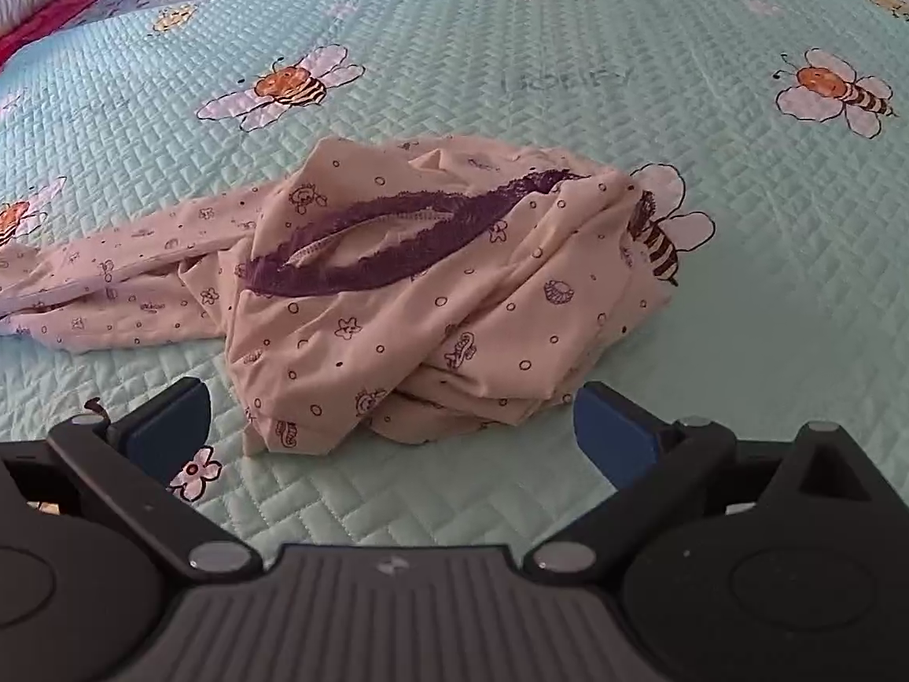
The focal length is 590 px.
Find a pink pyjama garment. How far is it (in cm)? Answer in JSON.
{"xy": [417, 292], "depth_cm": 26.2}
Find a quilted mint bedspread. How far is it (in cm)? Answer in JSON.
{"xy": [850, 153], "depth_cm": 36.4}
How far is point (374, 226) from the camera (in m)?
0.284
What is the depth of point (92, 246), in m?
0.406
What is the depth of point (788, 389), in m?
0.239
